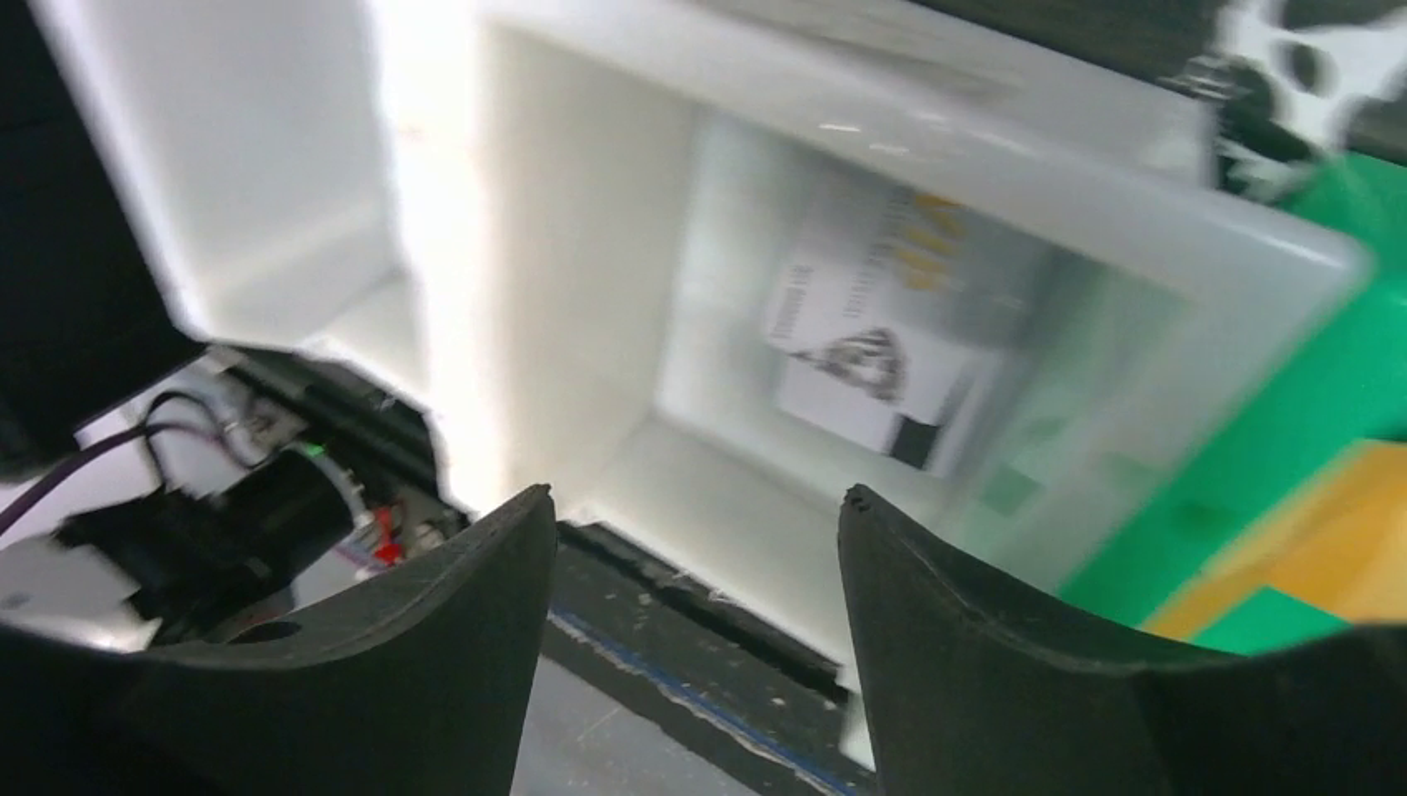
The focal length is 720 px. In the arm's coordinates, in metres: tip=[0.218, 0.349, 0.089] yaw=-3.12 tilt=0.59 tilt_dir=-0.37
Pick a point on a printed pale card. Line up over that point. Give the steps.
Printed pale card: at (863, 340)
Spot straight below the gripper: (832, 337)
Gap right in the image ≈ 0.009 m
Gap up in the image ≈ 0.002 m
Image right, in the arm's axes = (cos(yaw), sin(yaw)) = (cos(-3.12), sin(-3.12)) = (-1.000, -0.022)
Image up, in the arm's axes = (-sin(yaw), cos(yaw)) = (0.022, -1.000)
Move = gap right · image right + gap up · image up = 0.009 · (-1.000, -0.022) + 0.002 · (0.022, -1.000) = (-0.009, -0.002) m
New position = tip + move = (0.218, 0.349) + (-0.009, -0.002) = (0.209, 0.347) m
Distance to move = √((-0.009)² + (-0.002)²) = 0.009 m
Lined up before the move (within 0.02 m)? 0.009 < 0.02, so yes
